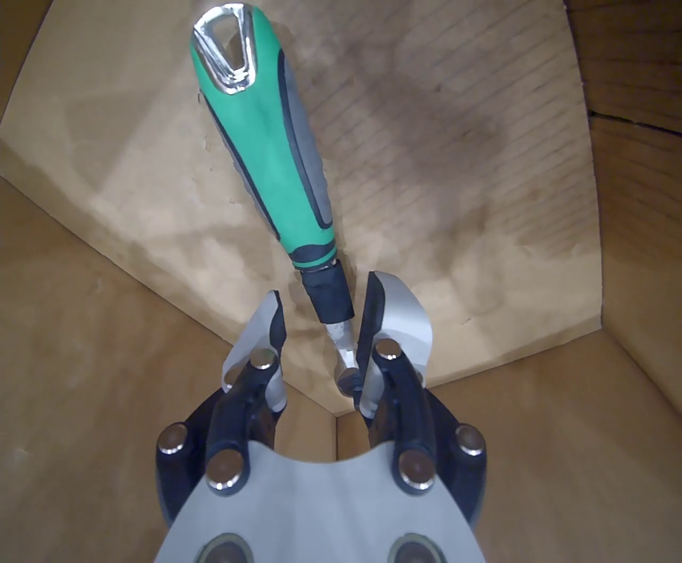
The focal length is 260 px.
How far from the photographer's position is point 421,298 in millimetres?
159

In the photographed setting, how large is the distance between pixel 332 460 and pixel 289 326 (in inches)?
5.38

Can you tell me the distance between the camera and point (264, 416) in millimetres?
71

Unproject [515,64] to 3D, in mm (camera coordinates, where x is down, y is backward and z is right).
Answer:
(-80, -89, 68)

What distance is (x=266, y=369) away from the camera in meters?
0.08

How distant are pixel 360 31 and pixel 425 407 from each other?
121mm

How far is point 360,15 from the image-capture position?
81 mm

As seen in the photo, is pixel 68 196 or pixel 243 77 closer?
pixel 243 77

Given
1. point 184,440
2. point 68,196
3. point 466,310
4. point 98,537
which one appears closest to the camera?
point 184,440

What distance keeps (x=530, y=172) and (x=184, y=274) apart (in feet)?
0.61

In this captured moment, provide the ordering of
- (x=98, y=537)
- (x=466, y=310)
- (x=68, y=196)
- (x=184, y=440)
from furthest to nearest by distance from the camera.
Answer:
(x=466, y=310) > (x=68, y=196) > (x=98, y=537) > (x=184, y=440)

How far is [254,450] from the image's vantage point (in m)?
0.06

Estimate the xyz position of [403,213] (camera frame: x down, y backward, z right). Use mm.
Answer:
(-30, -126, 33)

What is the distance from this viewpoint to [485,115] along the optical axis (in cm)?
10.0

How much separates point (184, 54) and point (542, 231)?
179 millimetres

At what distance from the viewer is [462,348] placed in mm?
188

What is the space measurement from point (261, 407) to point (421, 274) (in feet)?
0.36

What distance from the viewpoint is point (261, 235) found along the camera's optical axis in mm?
133

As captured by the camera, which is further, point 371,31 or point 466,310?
point 466,310

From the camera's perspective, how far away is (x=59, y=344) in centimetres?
10.6

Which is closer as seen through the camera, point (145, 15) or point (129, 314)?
point (145, 15)

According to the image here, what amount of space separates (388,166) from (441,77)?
38 millimetres

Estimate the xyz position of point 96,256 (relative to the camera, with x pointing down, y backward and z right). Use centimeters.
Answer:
(-1.1, -13.6, -13.2)
